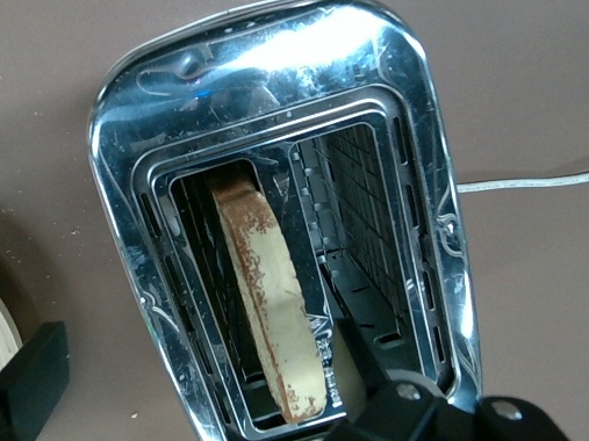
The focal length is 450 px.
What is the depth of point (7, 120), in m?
0.35
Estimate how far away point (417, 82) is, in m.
0.18
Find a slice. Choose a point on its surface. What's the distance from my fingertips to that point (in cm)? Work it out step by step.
Where the fingertips would meet: pixel (200, 327), depth ≈ 16.4 cm
Slice: pixel (272, 298), depth ≈ 16.5 cm
Forward = object depth - fingertip depth = 16.5 - 16.4 = 0.1 cm
Right of the fingertips ≈ 2.6 cm
Down from the fingertips ≈ -1.0 cm
Total distance = sqrt(forward^2 + right^2 + down^2) = sqrt(0.1^2 + 2.6^2 + (-1.0)^2) = 2.8 cm
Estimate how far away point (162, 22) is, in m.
0.34
